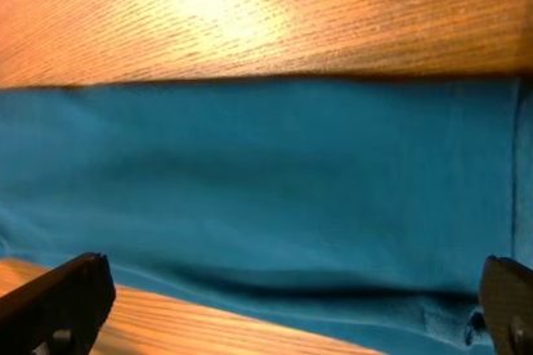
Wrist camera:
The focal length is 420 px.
The gripper's remaining advance to be level with the blue garment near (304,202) is 4.6 inches.
